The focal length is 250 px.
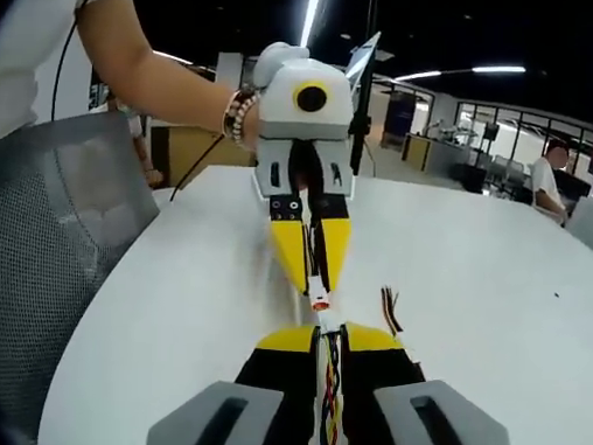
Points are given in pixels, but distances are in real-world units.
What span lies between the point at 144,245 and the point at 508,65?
533.6 cm

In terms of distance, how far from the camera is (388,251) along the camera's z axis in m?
0.306

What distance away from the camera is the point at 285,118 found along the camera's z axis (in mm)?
184

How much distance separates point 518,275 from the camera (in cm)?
25.9

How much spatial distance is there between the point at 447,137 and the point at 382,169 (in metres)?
2.049

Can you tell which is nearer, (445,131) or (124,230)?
(124,230)

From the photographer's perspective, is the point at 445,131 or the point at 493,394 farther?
the point at 445,131

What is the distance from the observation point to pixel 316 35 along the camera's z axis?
407.3 centimetres

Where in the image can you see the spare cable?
(389, 312)

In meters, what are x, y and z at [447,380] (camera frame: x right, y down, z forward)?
(0.112, 0.124, 0.134)

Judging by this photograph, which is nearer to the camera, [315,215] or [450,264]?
[315,215]

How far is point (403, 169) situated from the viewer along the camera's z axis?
14.165ft

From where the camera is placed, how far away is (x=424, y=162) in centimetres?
435.7

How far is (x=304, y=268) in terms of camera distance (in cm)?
15.1

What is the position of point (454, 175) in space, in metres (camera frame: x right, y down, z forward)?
(3.240, -0.967, 4.266)

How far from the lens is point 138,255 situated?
0.240 m

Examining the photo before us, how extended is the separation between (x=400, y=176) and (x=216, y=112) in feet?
13.381

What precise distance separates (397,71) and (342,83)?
635.7 cm
